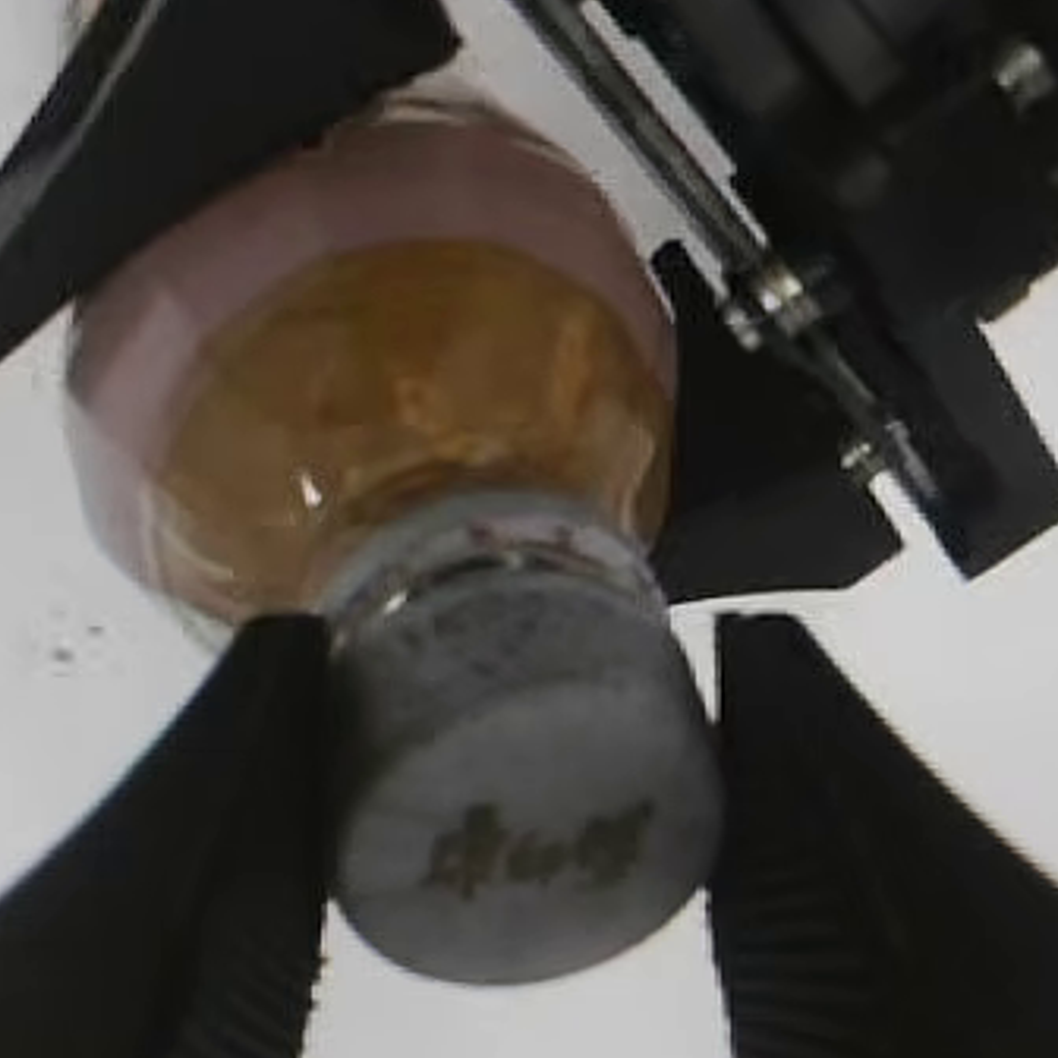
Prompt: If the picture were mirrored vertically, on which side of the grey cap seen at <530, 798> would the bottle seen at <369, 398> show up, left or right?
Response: left

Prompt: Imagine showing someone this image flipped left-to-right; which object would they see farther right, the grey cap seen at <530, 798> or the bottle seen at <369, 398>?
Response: the bottle

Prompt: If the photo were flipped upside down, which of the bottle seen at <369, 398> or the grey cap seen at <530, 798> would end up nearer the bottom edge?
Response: the bottle

